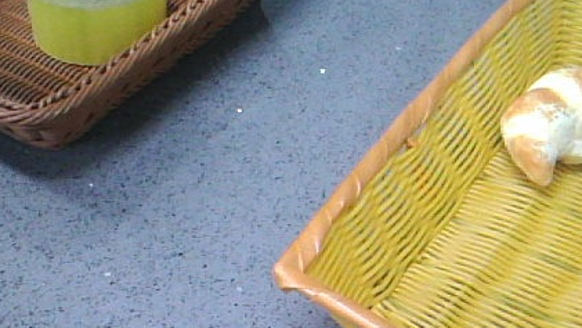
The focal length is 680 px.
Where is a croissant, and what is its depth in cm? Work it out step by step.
Pixel: (573, 116)
Edge pixels: (575, 162), (579, 67)
Apparent size = sqrt((579 - 575)^2 + (162 - 67)^2) = 95 px
Physical size ≈ 6.0 cm
Distance from the camera = focal length * physical size / apparent size = 680 * 6.0 / 95 = 42.9 cm
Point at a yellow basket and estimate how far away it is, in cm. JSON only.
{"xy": [490, 283], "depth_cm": 38.7}
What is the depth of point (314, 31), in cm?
58.8
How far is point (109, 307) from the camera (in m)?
0.39
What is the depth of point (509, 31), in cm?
46.6
